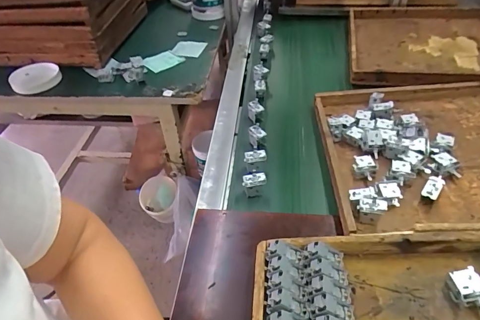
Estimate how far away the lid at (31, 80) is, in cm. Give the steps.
Edges: (10, 86), (59, 70)
Actual size ≈ 12.9 cm
Size in pixels = √((59 - 10)² + (86 - 70)²) = 52 px
Focal length ≈ 350 px
Distance = focal length · actual size / size in pixels = 350 · 12.9 / 52 = 86.8 cm
